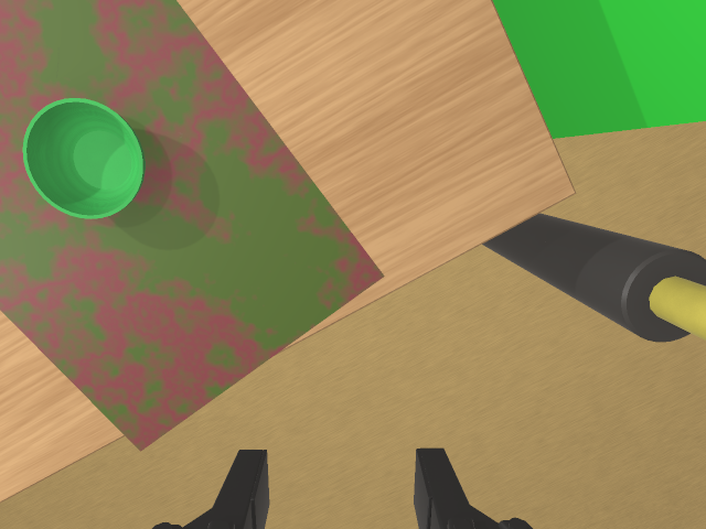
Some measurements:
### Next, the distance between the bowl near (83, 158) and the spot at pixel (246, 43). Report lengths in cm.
17.2 centimetres

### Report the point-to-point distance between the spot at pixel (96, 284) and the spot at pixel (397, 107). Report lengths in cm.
32.0 centimetres

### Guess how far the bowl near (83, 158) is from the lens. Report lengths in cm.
38.2 centimetres

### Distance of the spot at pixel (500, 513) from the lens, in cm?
150.5 centimetres

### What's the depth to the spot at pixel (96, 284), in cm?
41.1 centimetres

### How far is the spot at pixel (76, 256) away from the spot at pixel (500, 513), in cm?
158.6 centimetres

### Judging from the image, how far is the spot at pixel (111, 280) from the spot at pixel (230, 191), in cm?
14.1 centimetres

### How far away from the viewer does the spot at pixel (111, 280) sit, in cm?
41.1 centimetres

